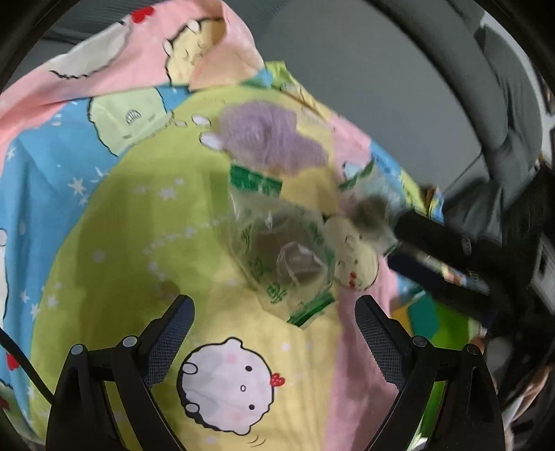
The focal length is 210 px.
depth from camera for the cartoon-print blanket at <114, 222>
No need to be exact.
13 centimeters
Out of pixel <303, 405> and pixel <216, 174>, which is closer in?
pixel <303, 405>
I want to know how far pixel <431, 199> is from the camera. No need to be exact.
48 centimeters
Report the depth value at pixel <359, 221>. No need to be exact.
26 centimeters
Pixel <303, 405> and the cartoon-print blanket at <114, 222>: distance? No need to be exact.
21 centimeters
the camera and pixel <284, 98> more than 90 centimeters apart? Answer yes or no.
no
how far away is pixel <359, 221> from pixel <300, 384>
No need to be exact.
20 centimeters
How long would a straight line from pixel <284, 98> to pixel <216, 174> be? No need to be exact.
29 centimeters
